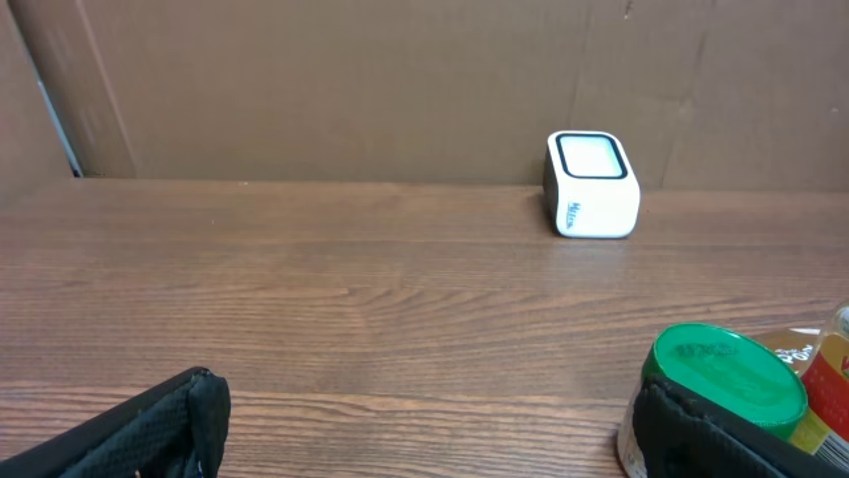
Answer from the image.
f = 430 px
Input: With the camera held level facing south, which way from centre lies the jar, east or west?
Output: west
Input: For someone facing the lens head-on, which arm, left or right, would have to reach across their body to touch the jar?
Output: right
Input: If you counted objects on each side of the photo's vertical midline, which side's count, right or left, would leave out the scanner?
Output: left
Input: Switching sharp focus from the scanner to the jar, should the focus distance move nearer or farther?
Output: nearer
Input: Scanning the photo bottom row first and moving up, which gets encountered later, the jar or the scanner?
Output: the scanner
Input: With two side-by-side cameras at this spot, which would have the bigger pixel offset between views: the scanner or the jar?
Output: the jar
